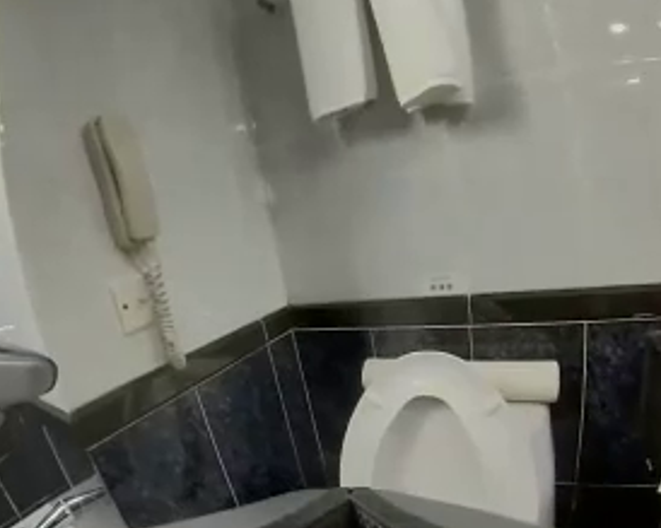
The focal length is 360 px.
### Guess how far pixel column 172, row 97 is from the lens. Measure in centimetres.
68.6 centimeters

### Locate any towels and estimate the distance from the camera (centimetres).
column 384, row 10, 59.6 centimeters

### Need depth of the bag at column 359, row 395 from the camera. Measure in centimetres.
I can't tell, because I don't see any bag.

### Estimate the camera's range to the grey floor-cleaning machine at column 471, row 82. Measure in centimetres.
I can't tell, because I don't see any grey floor-cleaning machine.

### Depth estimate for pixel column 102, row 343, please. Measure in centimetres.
51.9 centimeters

